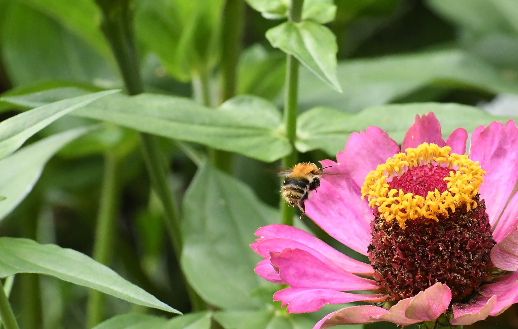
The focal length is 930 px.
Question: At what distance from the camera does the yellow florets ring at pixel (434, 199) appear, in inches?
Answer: I'd estimate 8 inches.

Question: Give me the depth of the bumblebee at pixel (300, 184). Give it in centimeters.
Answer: I'd estimate 22 centimeters.

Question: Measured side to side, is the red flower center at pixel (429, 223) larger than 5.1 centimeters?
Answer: no

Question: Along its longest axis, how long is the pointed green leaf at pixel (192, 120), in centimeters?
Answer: I'd put the pointed green leaf at pixel (192, 120) at 7 centimeters.

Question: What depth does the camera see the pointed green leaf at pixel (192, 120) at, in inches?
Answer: Roughly 9 inches from the viewpoint.

